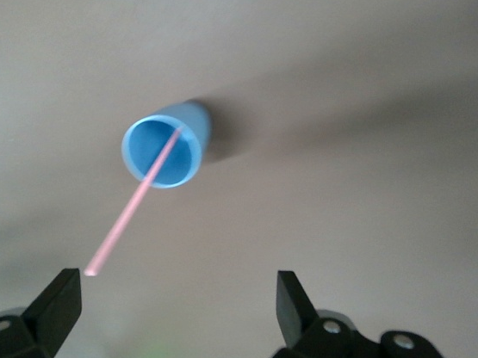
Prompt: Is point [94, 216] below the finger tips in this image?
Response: No.

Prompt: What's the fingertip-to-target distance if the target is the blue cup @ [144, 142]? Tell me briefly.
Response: 23.0 centimetres in a straight line.

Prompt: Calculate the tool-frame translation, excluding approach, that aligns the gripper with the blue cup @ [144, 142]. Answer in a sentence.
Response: It's 5.4 centimetres to the left and 5.1 centimetres up in the gripper's frame.

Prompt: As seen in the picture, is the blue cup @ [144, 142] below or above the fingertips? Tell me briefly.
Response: In the picture, the blue cup @ [144, 142] is above the fingertips.

